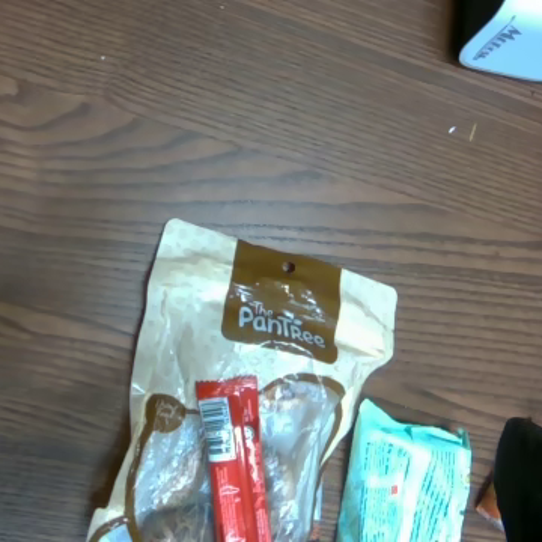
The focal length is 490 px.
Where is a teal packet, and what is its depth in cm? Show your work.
Pixel: (401, 481)
Edges: (346, 469), (469, 490)
Apparent span = √((469 − 346)² + (490 − 469)²) = 125 px
True span ≈ 7.5 cm
Distance from the camera = focal length × true span ÷ apparent span = 490 × 7.5 ÷ 125 = 29.4 cm
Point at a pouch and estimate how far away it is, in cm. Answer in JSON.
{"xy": [273, 369], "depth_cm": 27.0}
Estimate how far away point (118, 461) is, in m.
0.28
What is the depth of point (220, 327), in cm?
26.6
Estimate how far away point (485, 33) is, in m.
0.30
